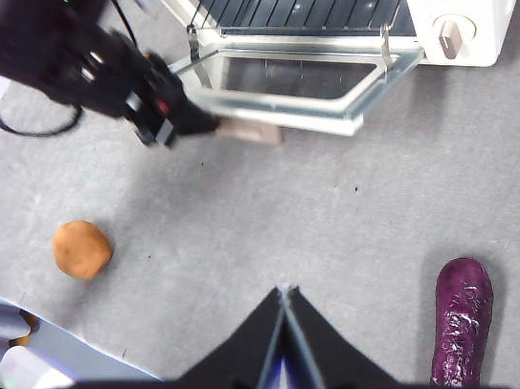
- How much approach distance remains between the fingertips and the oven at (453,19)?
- 28.6 centimetres
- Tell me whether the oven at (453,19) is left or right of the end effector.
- right
